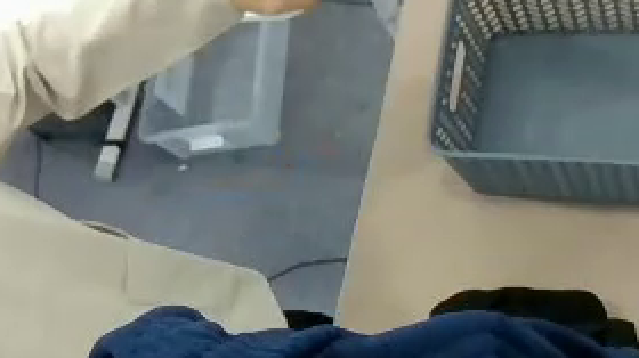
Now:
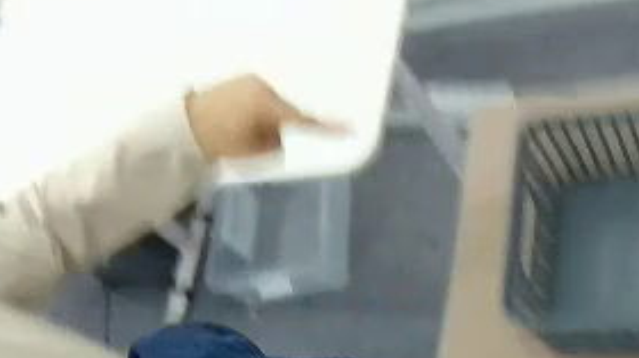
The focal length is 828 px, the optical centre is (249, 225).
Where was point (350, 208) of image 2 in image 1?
[285, 72]
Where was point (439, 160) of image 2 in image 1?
[377, 29]
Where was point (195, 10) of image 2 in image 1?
out of view
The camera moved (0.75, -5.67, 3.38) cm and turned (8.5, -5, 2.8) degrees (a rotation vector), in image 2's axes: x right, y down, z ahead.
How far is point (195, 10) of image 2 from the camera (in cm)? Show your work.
In image 1: out of view, so can't triangulate
Estimated depth: about 147.9 cm
